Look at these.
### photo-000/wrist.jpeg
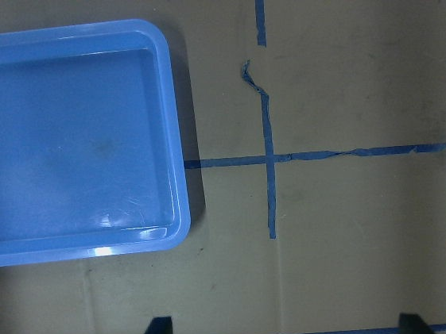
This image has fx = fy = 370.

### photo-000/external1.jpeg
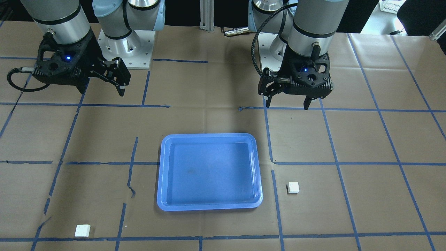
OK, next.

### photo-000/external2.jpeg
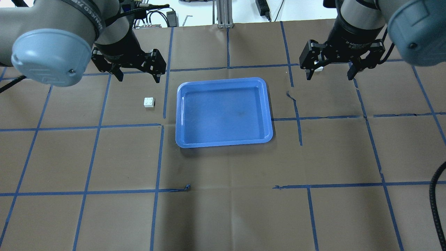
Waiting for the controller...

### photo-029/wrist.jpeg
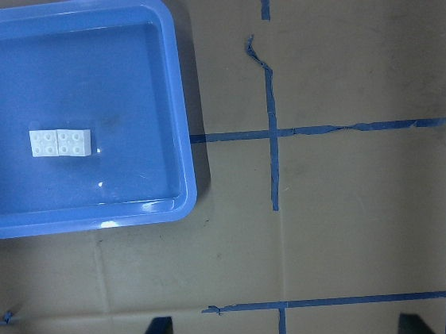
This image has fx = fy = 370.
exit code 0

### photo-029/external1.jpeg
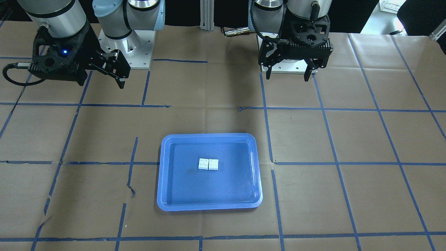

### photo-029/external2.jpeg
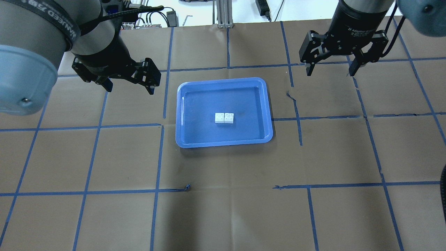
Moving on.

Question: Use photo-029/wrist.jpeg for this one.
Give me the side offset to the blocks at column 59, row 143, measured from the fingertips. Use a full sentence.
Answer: Measured left/right from the fingertips, the blocks at column 59, row 143 sits 252 mm left.

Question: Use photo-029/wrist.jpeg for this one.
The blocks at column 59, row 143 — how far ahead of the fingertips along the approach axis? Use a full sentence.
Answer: Along the gripper's pointing direction, the blocks at column 59, row 143 lies ahead of the fingertips by 297 mm.

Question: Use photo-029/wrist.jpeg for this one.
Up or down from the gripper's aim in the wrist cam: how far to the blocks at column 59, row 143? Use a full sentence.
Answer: To line the gripper up with the blocks at column 59, row 143 in its own frame, it must move 88 mm up.

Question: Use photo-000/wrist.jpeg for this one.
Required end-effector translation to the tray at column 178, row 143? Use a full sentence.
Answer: The three-part move needed to put the fingertips on the tray at column 178, row 143 is 102 mm left, 88 mm up and 273 mm forward.

